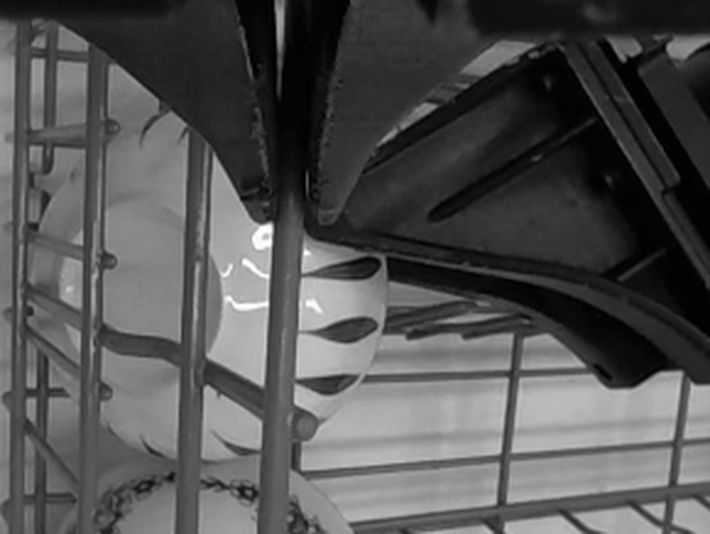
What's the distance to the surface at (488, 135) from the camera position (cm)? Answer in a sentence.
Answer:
The surface at (488, 135) sits about 24.2 centimeters away.
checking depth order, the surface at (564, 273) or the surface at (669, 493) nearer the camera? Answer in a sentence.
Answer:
Pretty sure it's the surface at (564, 273).
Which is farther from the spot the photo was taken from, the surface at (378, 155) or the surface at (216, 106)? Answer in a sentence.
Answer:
The surface at (378, 155) is further.
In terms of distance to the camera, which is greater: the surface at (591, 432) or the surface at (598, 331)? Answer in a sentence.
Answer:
The farther one is the surface at (591, 432).
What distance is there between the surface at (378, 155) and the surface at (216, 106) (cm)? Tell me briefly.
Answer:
Estimated: 13.9 centimeters.
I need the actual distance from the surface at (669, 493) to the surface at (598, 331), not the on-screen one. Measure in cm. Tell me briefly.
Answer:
Roughly 29.4 centimeters in a straight line.
